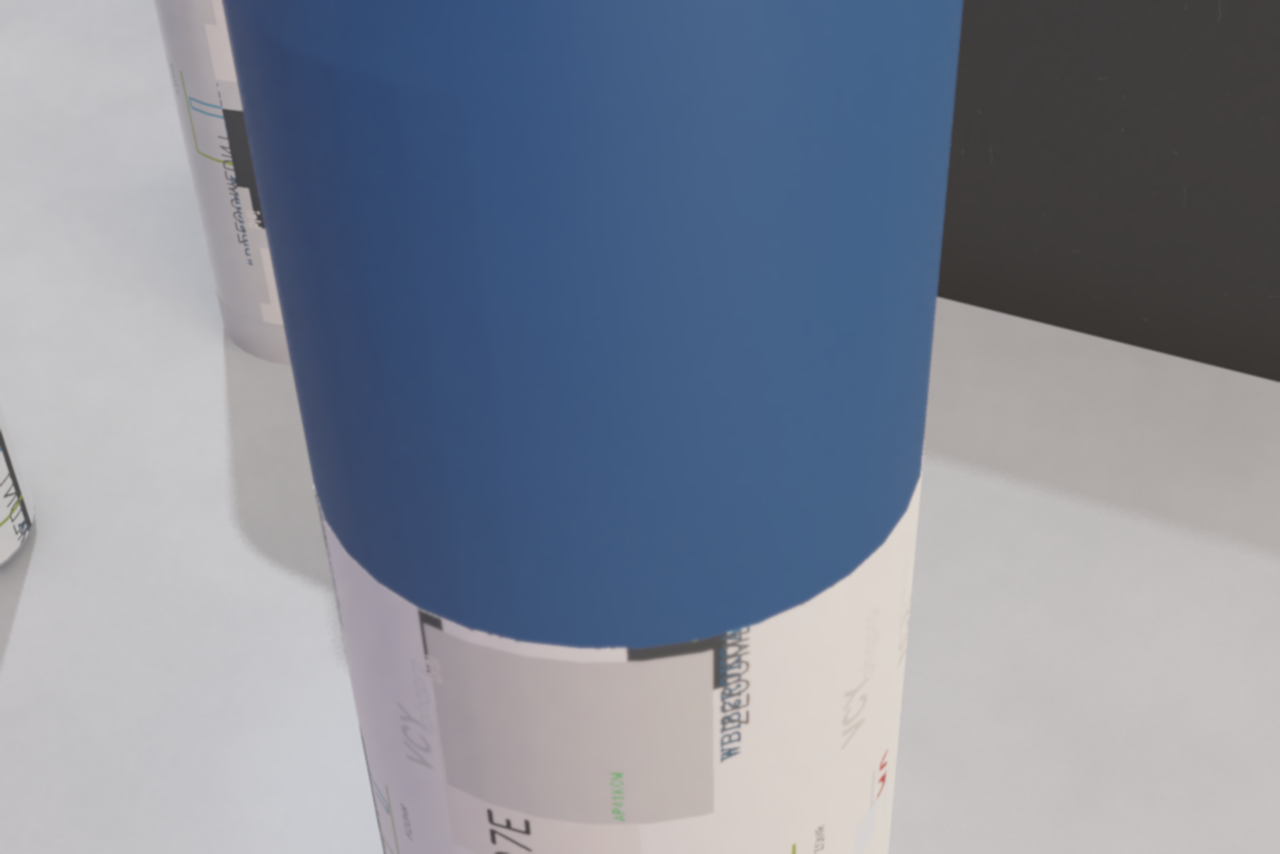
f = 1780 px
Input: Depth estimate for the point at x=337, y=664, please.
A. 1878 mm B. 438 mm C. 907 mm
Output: B
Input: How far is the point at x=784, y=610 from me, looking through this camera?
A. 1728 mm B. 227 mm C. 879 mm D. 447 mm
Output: B
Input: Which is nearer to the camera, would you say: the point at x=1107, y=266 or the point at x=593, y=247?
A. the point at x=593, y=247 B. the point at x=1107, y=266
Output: A
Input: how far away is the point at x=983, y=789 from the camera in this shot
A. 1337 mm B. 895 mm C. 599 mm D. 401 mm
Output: D
